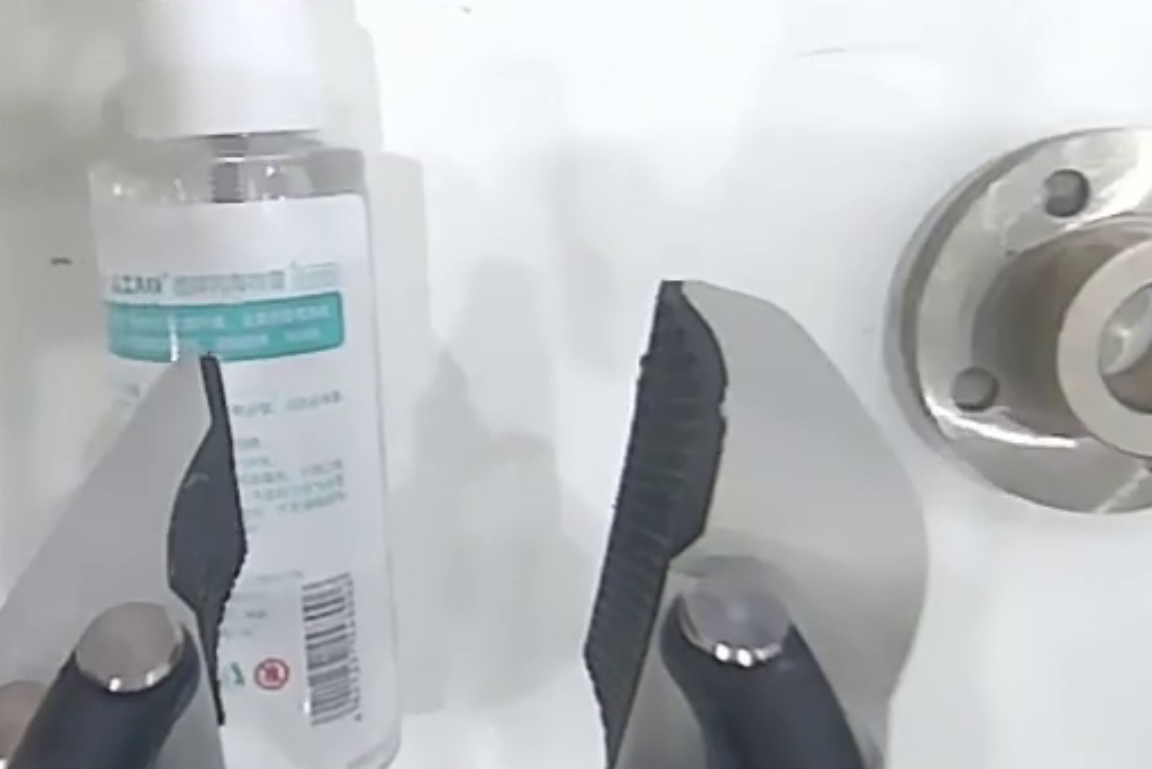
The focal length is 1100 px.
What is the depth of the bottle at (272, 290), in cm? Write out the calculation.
Physical size: about 3.6 cm
Edges: (105, 307), (373, 280)
Size in the image = sqrt((373 - 105)^2 + (307 - 280)^2) = 269 px
Depth = focal length * physical size / size in the image = 1100 * 3.6 / 269 = 14.7 cm
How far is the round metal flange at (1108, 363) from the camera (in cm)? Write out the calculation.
Physical size: about 5.5 cm
Edges: (1108, 128), (1108, 510)
Size in the image = 510 - 128 = 382 px
Depth = focal length * physical size / size in the image = 1100 * 5.5 / 382 = 15.8 cm
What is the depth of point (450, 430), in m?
0.179
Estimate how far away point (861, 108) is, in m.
0.159
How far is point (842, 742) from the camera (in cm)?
7.9
